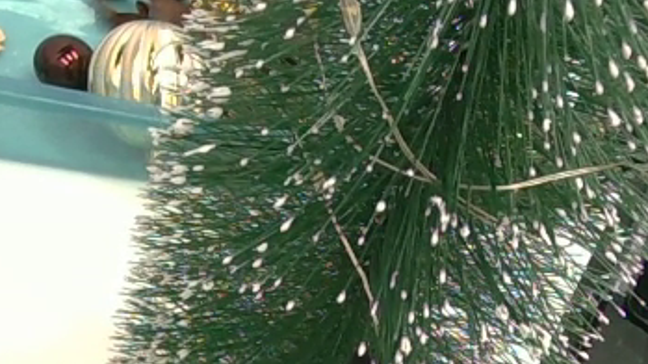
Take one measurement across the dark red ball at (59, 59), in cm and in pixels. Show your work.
Physical size ≈ 3.2 cm
Opposite edges: (34, 56), (87, 64)
Size in the image = √((87 − 34)² + (64 − 56)²) = 54 px
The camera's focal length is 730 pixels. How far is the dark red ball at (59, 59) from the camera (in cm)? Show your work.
Distance = focal length × physical size ÷ size in the image = 730 × 3.2 ÷ 54 = 43.3 cm
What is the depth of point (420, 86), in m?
0.127
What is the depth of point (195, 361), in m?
0.165
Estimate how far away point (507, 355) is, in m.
0.155
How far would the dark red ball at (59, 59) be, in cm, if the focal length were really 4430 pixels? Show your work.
Distance = focal length × physical size ÷ size in the image = 4430 × 3.2 ÷ 54 = 262.5 cm
